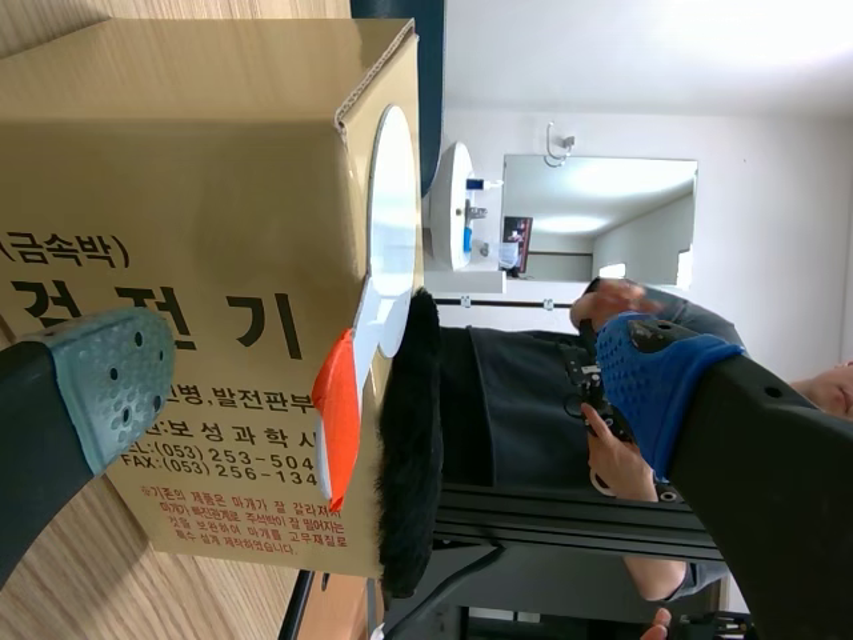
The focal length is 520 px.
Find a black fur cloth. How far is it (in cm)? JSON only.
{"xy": [409, 426], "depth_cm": 15.1}
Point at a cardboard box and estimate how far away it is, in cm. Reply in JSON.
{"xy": [184, 159], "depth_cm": 9.8}
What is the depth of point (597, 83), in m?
2.08
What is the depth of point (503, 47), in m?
1.88
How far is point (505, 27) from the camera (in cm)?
175.0
